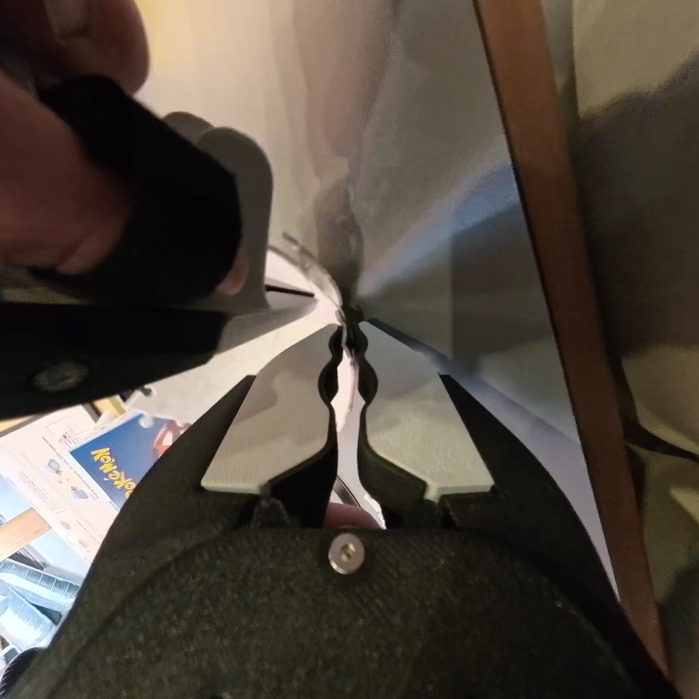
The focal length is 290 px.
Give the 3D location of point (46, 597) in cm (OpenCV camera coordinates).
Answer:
(-268.7, 220.3, 260.3)

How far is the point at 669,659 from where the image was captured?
14.4 cm

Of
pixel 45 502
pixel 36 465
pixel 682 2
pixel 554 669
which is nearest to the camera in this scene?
pixel 554 669

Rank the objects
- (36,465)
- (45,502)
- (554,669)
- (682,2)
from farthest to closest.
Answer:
(45,502)
(36,465)
(682,2)
(554,669)

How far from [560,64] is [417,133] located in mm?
49

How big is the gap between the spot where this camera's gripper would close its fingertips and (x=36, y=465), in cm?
55.2

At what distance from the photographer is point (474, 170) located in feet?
0.239

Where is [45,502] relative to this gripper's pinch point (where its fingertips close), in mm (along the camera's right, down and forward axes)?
(-460, 241, 301)

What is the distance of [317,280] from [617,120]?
111mm

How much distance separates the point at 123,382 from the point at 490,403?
0.111 meters

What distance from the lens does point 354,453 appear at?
0.829 feet

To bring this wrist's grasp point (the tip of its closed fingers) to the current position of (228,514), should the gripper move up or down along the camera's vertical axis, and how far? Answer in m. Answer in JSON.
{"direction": "down", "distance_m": 0.043}

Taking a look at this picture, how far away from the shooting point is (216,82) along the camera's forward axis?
12.9 centimetres

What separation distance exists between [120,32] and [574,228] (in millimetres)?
109

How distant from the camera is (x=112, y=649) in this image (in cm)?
3.9

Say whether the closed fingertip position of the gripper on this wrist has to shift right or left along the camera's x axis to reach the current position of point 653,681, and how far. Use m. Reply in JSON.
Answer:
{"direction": "right", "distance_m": 0.041}

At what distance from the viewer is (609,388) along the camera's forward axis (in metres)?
0.095

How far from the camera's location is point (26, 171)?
1.52 inches

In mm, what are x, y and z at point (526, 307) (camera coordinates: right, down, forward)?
(49, -11, 80)

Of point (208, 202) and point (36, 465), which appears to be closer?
point (208, 202)

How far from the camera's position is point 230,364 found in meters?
0.185

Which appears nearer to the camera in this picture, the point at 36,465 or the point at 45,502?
the point at 36,465

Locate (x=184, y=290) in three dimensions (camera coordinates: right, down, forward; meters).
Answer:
(-0.035, -0.013, 0.063)

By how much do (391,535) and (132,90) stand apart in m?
0.101

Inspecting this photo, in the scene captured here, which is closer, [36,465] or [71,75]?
[71,75]

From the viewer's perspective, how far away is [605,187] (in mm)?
88
